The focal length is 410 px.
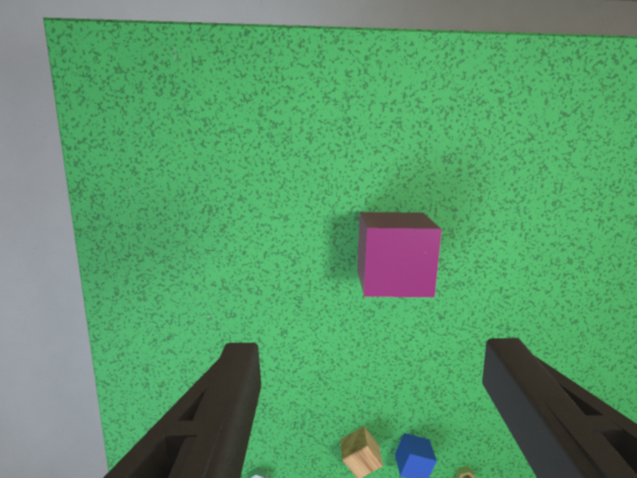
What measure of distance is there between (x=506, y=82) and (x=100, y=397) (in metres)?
0.379

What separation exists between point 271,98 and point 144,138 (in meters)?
0.088

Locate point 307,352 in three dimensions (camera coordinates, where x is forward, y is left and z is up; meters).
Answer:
(0.321, 0.009, -0.088)

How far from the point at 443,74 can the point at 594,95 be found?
0.100 metres

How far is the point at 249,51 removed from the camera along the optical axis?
260 mm

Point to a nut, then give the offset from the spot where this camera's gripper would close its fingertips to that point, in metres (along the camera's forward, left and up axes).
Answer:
[464, 472], offset (0.246, -0.110, -0.165)

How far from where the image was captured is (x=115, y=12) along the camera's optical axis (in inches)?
33.55

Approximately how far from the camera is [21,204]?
964mm

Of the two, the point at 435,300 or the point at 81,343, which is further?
the point at 81,343

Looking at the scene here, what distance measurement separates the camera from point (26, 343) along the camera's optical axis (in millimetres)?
1066

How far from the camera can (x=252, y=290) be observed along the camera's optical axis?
30.6 centimetres

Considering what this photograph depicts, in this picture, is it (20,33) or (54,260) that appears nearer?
(20,33)

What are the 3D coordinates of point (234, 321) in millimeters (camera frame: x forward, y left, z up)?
(313, 63, -63)

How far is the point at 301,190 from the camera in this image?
0.285 metres

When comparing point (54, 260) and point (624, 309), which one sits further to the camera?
point (54, 260)

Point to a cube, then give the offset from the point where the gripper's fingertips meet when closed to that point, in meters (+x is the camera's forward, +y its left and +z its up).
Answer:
[415, 457], offset (0.221, -0.063, -0.139)

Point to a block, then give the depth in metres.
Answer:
[398, 254], 0.251 metres

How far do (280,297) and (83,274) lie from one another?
144 mm

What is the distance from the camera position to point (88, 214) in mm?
289

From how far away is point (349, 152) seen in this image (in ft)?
0.912
